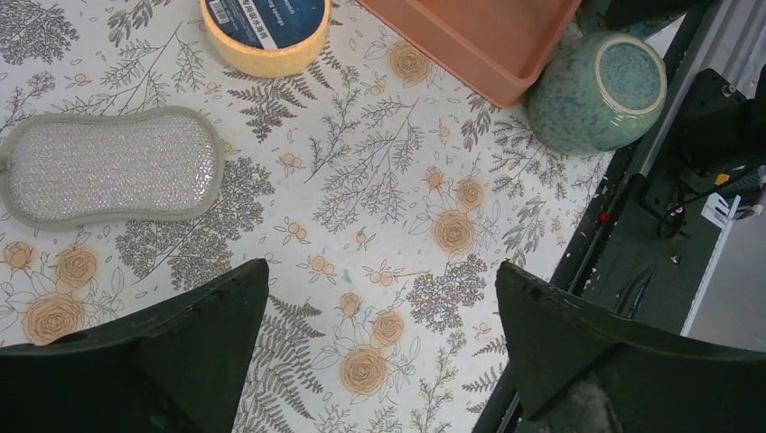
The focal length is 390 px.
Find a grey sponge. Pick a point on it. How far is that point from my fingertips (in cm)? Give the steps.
Where the fingertips would meet: pixel (379, 269), depth ≈ 14.9 cm
Grey sponge: pixel (113, 166), depth ≈ 29.3 cm
Forward = object depth - fingertip depth = 29.3 - 14.9 = 14.4 cm
Right of the fingertips ≈ -20.5 cm
Down from the fingertips ≈ -6.0 cm
Total distance = sqrt(forward^2 + right^2 + down^2) = sqrt(14.4^2 + (-20.5)^2 + (-6.0)^2) = 25.8 cm
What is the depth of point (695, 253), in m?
0.417
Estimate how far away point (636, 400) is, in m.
0.065
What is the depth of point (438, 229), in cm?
36.2
